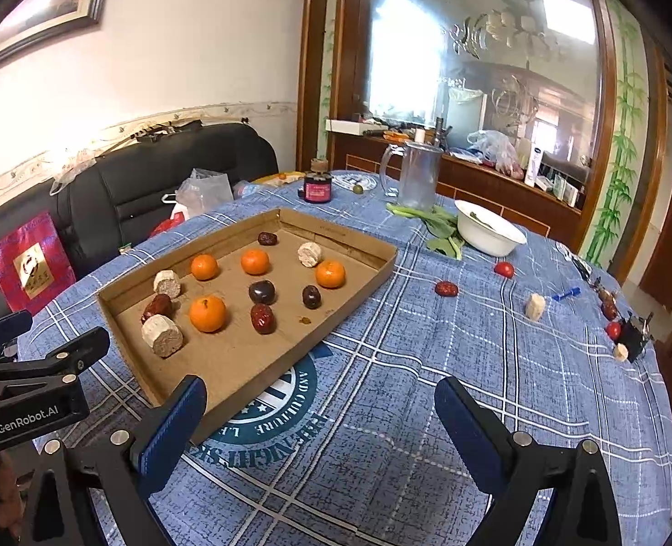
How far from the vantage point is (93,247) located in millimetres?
769

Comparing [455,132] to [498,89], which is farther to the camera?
[455,132]

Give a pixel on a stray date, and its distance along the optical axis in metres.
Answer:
(446,288), 0.324 metres

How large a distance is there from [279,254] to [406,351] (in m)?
0.213

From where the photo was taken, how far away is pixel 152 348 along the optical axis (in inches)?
7.64

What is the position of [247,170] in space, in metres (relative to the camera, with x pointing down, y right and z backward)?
(-0.521, -0.438, -1.295)

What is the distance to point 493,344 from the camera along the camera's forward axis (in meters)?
0.267

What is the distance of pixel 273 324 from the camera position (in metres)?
0.250

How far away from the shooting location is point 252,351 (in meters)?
0.232

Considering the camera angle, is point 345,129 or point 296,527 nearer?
point 296,527

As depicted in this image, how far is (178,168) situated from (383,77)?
1.118 meters

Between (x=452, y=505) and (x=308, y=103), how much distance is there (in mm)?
1715

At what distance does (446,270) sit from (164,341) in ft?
1.189

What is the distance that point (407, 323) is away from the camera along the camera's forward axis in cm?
28.8

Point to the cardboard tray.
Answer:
(361, 278)

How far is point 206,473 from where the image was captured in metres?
0.135

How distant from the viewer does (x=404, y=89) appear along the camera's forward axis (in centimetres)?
117.1

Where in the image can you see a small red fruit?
(503, 269)

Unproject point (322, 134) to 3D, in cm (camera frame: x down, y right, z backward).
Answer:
(-83.3, -7.2, -153.9)

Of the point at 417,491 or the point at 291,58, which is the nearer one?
the point at 417,491
